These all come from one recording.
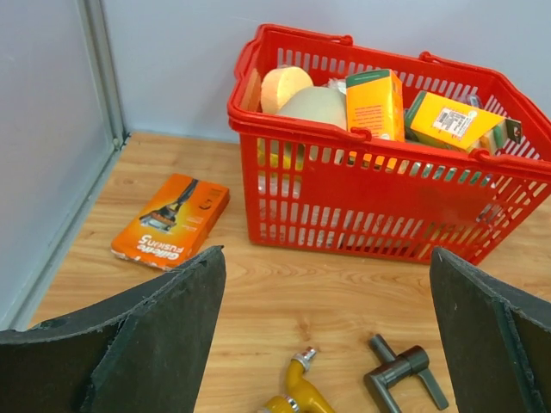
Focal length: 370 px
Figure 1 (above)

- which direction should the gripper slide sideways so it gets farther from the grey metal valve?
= left
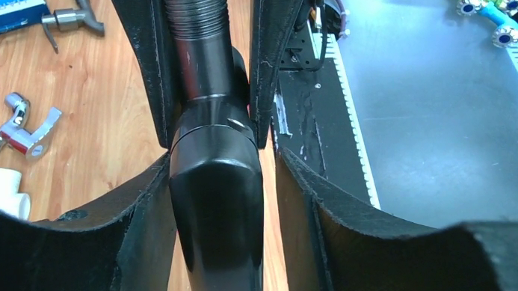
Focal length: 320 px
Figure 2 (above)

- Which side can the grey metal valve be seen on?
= left
